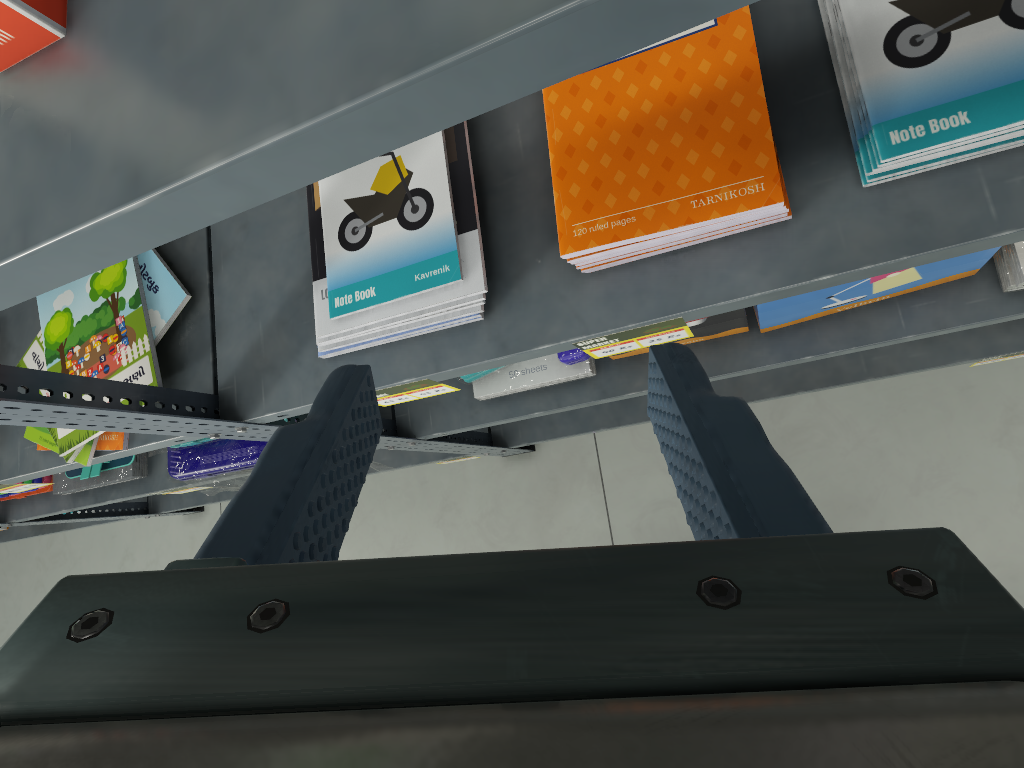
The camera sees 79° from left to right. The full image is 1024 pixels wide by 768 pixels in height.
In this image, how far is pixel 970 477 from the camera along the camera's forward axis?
1221mm

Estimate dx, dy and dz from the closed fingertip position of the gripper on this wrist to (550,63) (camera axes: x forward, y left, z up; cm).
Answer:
(5.2, -1.3, 11.2)

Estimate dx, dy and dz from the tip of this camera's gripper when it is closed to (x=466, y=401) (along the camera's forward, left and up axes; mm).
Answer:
(886, 76, -28)

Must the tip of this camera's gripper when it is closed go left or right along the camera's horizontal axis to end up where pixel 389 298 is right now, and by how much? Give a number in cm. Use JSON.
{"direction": "left", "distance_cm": 12.1}

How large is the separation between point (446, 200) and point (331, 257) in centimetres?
14.2

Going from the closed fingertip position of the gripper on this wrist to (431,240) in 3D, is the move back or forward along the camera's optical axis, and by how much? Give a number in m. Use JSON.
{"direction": "forward", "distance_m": 0.443}

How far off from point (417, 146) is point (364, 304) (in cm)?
16.8

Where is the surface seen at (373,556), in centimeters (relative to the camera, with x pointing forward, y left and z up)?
(173.5, 38.6, -48.0)

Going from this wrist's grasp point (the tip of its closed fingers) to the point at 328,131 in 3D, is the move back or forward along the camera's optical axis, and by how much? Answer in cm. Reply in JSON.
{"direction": "forward", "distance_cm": 7.1}

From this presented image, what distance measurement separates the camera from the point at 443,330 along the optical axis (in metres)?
0.641

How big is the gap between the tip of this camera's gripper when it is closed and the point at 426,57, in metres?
0.124

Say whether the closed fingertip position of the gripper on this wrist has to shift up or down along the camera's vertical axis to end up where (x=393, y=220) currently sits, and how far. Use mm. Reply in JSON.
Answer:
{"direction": "up", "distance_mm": 166}

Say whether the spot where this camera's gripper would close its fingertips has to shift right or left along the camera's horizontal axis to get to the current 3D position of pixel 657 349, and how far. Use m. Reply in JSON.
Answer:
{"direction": "right", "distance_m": 0.036}

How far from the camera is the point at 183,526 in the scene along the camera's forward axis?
2.035 metres

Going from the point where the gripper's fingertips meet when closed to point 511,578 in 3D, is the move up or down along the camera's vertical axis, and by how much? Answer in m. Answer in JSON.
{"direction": "down", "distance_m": 0.022}

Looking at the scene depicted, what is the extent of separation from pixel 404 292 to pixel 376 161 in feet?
0.493

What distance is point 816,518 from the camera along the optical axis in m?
0.096

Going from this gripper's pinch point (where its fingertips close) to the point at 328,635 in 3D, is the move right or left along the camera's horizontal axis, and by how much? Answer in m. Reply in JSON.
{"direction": "left", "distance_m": 0.020}

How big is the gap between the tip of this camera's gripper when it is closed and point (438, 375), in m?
0.486

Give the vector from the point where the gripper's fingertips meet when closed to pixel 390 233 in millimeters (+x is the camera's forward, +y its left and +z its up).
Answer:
(464, 122, 153)
